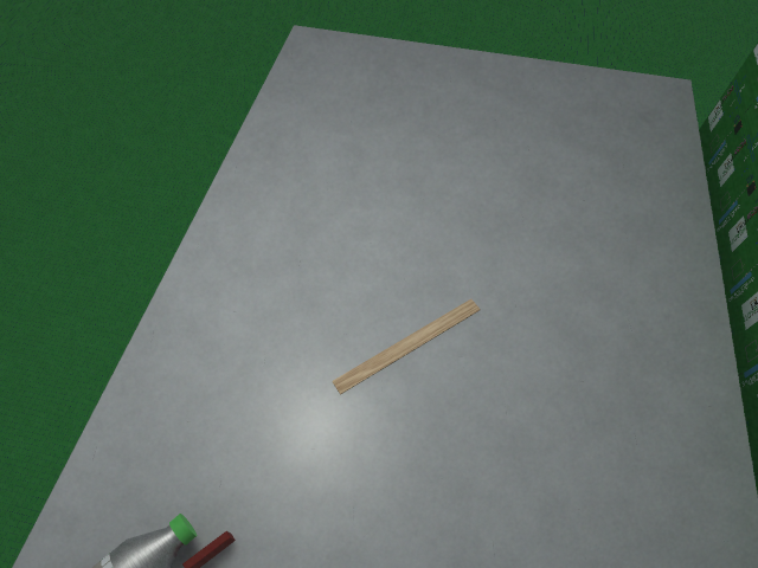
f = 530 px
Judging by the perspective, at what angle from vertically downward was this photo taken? approximately 32°
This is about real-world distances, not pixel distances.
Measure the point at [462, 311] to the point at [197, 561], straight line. approximately 0.440 m
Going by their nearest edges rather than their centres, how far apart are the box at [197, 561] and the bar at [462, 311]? approximately 0.199 m
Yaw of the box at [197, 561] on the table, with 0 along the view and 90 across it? approximately 51°
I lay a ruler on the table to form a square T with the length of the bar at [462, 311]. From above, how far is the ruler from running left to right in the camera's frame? approximately 56°
